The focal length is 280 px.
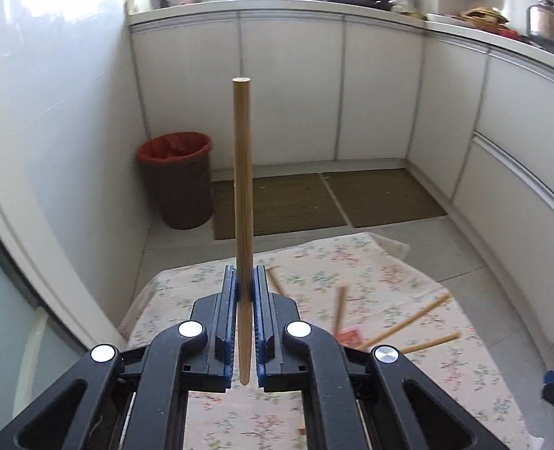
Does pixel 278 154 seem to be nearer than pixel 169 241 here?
No

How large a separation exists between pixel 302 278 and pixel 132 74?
90.6cm

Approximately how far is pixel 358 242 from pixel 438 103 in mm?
852

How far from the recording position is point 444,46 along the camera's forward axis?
0.816m

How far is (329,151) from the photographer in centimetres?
123.0

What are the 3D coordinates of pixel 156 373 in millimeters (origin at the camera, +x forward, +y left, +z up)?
(58, 28, -37)

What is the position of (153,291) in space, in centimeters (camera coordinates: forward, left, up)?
(50.3, 23.9, -13.5)

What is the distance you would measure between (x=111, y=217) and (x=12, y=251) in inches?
20.66

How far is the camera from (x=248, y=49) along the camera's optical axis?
2.873 ft

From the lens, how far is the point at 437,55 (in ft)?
2.886

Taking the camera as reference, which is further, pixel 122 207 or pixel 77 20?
pixel 122 207

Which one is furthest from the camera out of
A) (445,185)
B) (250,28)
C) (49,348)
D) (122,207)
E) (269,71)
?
(445,185)

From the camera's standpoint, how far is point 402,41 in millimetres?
917

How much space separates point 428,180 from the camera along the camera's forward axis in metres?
1.189

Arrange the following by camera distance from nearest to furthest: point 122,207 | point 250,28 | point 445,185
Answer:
1. point 122,207
2. point 250,28
3. point 445,185

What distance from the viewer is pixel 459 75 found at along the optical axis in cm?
79.8

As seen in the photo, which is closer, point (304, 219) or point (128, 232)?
point (128, 232)

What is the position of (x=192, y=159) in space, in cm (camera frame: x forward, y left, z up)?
(83.6, 26.3, 20.6)

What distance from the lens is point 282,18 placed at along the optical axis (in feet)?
2.677

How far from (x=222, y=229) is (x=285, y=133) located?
18.86 inches

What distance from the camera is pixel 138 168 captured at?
0.901 meters

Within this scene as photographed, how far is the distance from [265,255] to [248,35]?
0.791m

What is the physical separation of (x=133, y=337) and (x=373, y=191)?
111.6cm
